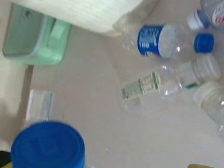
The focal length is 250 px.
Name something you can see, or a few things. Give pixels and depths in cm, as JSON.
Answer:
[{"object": "blue label", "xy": [149, 40], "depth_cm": 42.5}]

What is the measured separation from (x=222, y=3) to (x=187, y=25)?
6.0 centimetres

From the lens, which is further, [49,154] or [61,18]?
[61,18]

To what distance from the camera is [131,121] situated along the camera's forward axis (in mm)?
484

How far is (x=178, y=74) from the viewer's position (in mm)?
392

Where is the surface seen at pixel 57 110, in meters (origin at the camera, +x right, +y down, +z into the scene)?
(-0.147, 0.071, 0.647)

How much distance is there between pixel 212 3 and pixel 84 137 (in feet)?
1.198

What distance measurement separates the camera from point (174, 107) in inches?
17.07

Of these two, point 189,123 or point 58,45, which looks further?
point 58,45

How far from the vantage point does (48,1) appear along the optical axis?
1.282 ft

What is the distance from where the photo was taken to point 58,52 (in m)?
0.661

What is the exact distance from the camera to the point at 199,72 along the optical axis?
373 mm

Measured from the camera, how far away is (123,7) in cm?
45.8

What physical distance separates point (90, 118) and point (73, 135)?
18.11 inches

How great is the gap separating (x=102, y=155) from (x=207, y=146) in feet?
0.702

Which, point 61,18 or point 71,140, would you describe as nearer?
point 71,140

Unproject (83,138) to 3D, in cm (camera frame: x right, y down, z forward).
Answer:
(-6.5, 12.4, 56.0)

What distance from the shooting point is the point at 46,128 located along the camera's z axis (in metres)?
0.106
